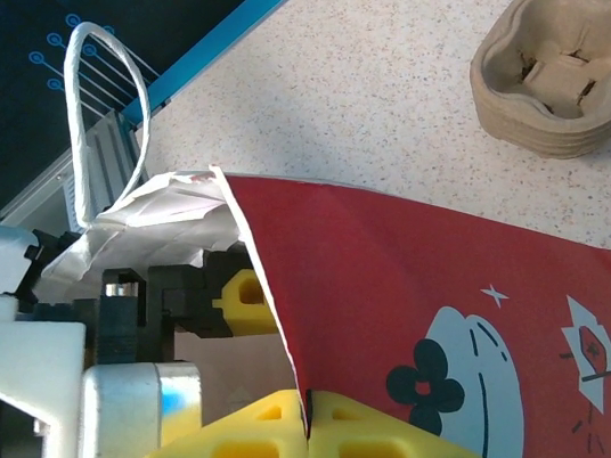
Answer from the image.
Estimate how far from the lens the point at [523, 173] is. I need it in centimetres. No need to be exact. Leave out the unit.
38

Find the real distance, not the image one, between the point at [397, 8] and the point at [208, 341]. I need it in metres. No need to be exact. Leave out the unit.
0.42

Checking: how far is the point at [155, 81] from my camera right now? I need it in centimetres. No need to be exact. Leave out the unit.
69

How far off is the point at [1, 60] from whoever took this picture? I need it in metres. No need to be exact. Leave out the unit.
0.58

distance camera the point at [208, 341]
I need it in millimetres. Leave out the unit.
465

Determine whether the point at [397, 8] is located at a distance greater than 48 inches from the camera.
nope

